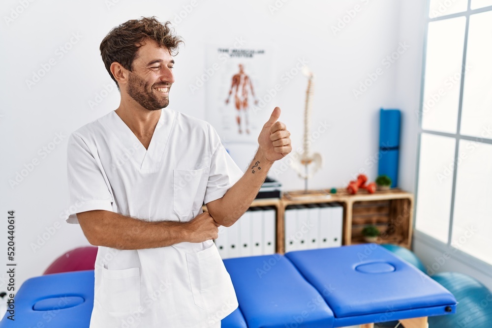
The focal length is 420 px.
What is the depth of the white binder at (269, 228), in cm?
299.8
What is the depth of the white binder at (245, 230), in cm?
295.1
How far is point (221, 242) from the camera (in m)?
2.932
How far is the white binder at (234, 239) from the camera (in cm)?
294.7
